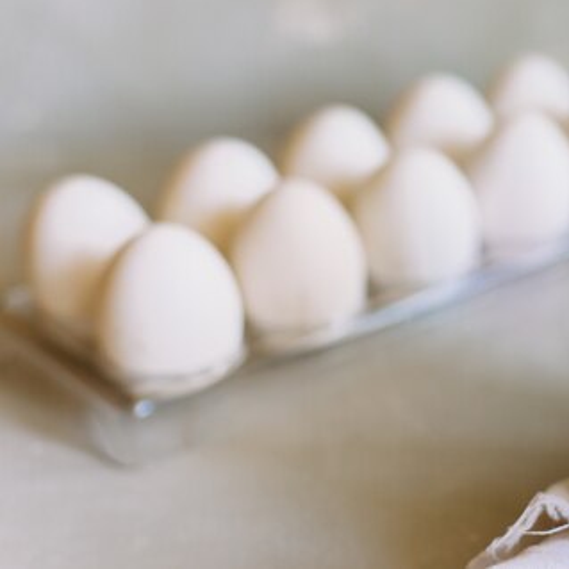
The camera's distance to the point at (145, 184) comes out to 817mm.
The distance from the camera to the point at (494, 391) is 638mm.
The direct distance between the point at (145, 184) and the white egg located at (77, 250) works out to 189mm.
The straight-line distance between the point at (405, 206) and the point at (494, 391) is 71mm.
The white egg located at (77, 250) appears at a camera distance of 631mm.
